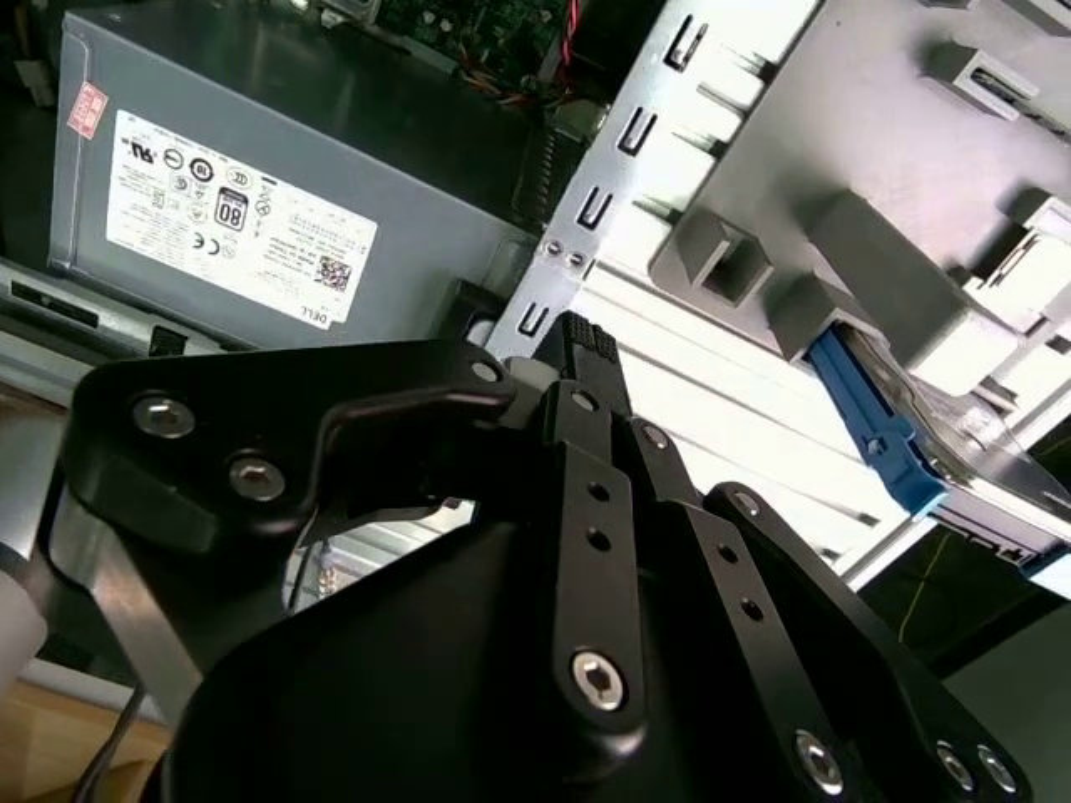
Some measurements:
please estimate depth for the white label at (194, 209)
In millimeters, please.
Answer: 198 millimeters.
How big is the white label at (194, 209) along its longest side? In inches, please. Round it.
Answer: Approximately 3 inches.
